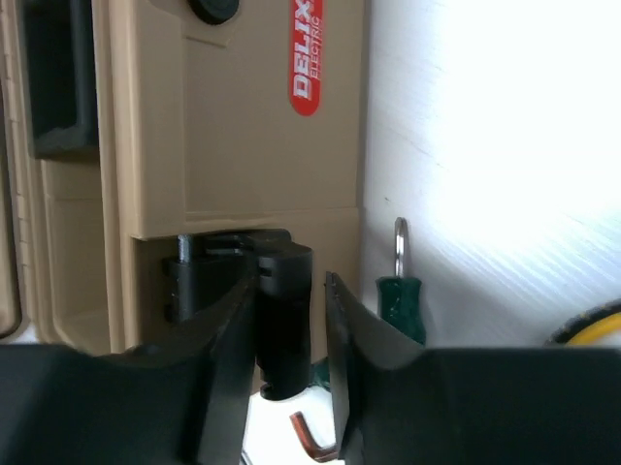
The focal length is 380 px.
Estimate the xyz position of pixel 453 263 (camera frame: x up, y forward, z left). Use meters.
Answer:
(-0.015, 0.230, -0.087)

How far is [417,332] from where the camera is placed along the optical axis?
0.235 m

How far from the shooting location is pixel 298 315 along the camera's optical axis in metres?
0.129

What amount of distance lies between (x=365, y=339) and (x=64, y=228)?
0.315 metres

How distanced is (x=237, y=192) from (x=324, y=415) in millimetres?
240

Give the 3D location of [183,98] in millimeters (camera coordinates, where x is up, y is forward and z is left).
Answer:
(51, 138, 46)

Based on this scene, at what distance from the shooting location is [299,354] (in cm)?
13.2

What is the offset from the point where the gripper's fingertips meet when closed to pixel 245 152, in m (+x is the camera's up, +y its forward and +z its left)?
(0.055, 0.020, 0.023)

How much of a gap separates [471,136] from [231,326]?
0.603 ft

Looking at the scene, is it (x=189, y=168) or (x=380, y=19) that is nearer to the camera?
(x=189, y=168)

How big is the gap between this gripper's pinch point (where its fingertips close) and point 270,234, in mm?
25

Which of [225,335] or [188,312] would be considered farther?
[188,312]

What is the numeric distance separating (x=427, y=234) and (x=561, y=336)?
9.0 centimetres

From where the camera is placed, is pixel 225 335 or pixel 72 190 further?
pixel 72 190

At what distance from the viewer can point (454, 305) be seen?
0.232 m

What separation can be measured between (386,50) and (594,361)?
0.255 m

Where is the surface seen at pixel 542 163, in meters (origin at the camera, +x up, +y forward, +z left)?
(0.038, 0.191, -0.118)

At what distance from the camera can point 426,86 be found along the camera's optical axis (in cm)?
23.2

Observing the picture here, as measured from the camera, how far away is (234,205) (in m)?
0.165

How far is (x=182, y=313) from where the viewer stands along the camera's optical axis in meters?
0.153

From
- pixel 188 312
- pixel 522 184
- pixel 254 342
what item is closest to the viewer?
pixel 254 342

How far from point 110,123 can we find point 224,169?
1.78 inches

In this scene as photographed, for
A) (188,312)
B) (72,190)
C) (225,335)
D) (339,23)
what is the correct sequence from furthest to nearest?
(72,190)
(339,23)
(188,312)
(225,335)

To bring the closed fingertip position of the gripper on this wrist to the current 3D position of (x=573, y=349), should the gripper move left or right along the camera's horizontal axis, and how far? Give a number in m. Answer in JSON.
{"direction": "right", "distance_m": 0.030}

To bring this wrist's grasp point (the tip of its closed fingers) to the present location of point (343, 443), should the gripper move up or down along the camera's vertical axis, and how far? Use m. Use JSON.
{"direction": "down", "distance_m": 0.030}

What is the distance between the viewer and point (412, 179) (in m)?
0.244

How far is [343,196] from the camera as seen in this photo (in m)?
0.251
